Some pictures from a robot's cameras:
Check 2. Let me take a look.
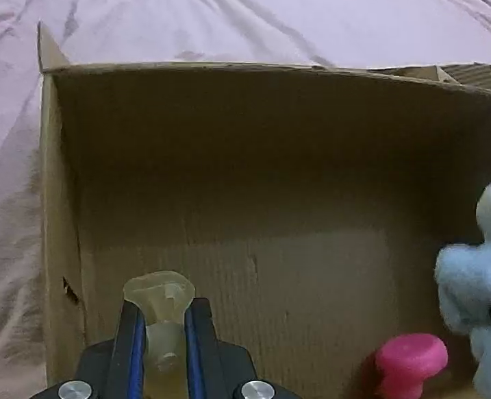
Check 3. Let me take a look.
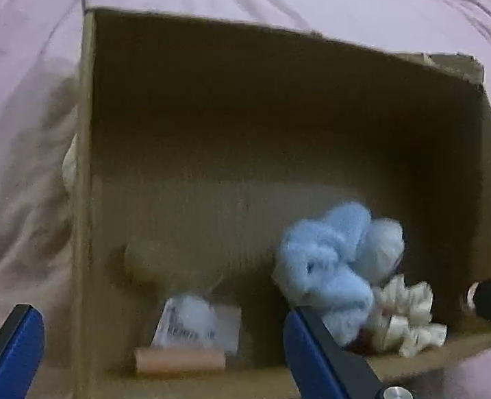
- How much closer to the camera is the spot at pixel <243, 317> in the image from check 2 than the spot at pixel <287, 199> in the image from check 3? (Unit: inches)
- 2.4 inches.
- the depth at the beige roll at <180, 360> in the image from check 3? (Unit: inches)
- 8.7 inches.
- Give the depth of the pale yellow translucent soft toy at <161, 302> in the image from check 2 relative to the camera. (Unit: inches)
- 4.8 inches.
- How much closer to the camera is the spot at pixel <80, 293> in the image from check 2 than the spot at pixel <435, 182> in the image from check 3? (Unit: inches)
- 4.7 inches.
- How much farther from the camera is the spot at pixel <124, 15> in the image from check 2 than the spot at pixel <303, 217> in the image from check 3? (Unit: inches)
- 8.6 inches.
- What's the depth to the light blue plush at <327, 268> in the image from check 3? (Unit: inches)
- 9.2 inches.
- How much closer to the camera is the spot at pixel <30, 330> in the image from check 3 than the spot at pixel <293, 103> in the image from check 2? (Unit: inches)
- 4.6 inches.
